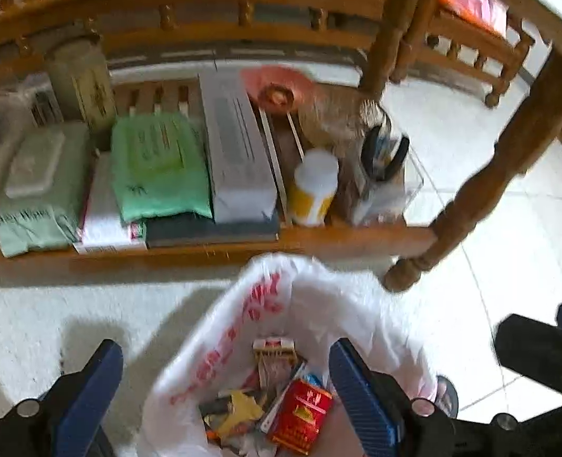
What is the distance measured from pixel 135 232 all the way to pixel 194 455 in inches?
9.33

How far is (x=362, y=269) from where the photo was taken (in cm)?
58.6

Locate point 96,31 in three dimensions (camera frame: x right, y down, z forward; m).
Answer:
(-0.495, -0.593, 0.695)

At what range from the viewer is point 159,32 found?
0.730 metres

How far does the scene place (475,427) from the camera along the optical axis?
68 mm

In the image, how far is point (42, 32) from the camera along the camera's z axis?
2.078ft

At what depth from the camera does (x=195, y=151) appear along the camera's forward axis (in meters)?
0.357

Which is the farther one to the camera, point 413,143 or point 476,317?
point 413,143

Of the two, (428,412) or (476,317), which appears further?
(476,317)

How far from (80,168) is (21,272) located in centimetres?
15.8

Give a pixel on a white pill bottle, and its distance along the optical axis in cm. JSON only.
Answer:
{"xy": [315, 188], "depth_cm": 34.1}

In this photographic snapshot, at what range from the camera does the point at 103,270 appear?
0.347 meters

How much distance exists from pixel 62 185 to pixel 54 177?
14mm

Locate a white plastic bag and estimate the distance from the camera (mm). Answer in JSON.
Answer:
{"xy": [339, 299], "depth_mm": 298}

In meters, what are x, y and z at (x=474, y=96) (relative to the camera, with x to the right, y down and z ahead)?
(0.921, -0.619, 1.214)

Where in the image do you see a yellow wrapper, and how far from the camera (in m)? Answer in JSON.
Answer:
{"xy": [241, 409], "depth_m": 0.310}

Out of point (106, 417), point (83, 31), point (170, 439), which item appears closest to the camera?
point (170, 439)

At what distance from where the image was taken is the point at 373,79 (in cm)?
57.4

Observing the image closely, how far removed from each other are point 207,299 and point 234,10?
0.800m

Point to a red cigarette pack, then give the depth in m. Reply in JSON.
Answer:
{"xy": [302, 417], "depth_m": 0.345}

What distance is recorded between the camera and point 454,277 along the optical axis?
2.044 ft
